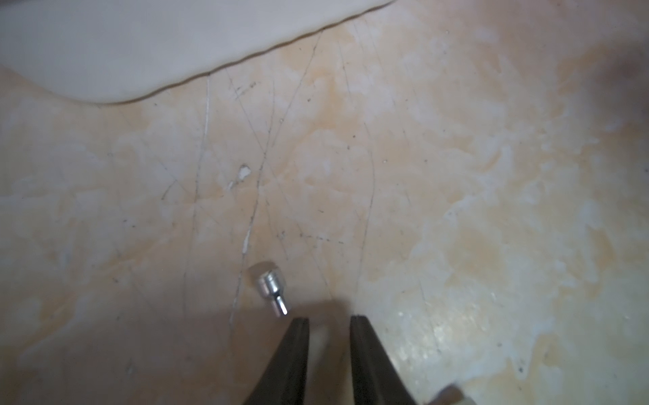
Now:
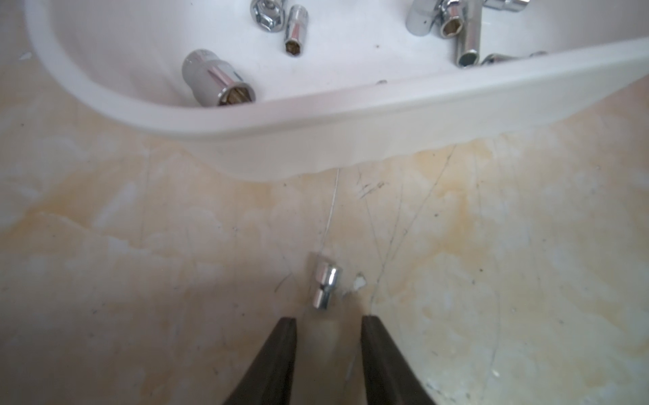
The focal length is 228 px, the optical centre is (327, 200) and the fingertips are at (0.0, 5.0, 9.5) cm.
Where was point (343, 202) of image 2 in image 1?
[218, 107]
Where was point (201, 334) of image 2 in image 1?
[94, 254]
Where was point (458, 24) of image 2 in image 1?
out of view
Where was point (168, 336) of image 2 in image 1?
[59, 264]
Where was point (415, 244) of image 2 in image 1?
[292, 128]
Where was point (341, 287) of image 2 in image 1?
[227, 180]
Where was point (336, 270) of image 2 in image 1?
[219, 167]
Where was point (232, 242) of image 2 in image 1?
[110, 167]
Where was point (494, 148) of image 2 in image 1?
[355, 32]
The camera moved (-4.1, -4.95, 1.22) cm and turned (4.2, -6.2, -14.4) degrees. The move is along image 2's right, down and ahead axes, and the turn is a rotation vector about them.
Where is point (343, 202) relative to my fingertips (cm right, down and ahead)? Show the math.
Match in image 1: (218, 107)
Lens distortion: small
Without the rotation = (218, 107) rotated by (-4.2, 6.2, 14.4) degrees = (272, 110)
Parallax in y = 110 - 202 = -92 px
Pixels from centre = 110 - 200 = -90 px
Depth = (focal length * move down - pixels from centre * move ahead) / parallax = (228 * (-4.95) - (-90) * 1.22) / (-92) = (-1128.6 - (-109.8)) / (-92) = -1018.8 / (-92) = 11.1 cm
Right of the camera = (x - centre x) * depth / focal length = (343 - 327) * 11.1 / 228 = 0.8 cm
Down from the camera = (y - centre y) * depth / focal length = (202 - 200) * 11.1 / 228 = 0.1 cm
From the fingertips = (right, down, depth) - fingertips = (0.8, 0.1, 11.1) - (0.0, 5.0, 9.5) = (0.8, -4.9, 1.6) cm
Between the fingers? no
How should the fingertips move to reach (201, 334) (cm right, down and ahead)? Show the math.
Match in image 1: (94, 254)
Lens distortion: small
Without the rotation = (94, 254) rotated by (-4.2, 6.2, 14.4) degrees = (130, 214)
Parallax in y = 214 - 334 = -120 px
Pixels from centre = 214 - 200 = 14 px
Depth = (focal length * move down - pixels from centre * move ahead) / parallax = (228 * (-4.95) - 14 * 1.22) / (-120) = (-1128.6 - 17.08) / (-120) = -1145.68 / (-120) = 9.5 cm
Right of the camera ≈ -5.3 cm
Down from the camera ≈ 5.3 cm
From the fingertips = (right, down, depth) - fingertips = (-5.3, 5.3, 9.5) - (0.0, 5.0, 9.5) = (-5.3, 0.3, 0.0) cm
Between the fingers? no
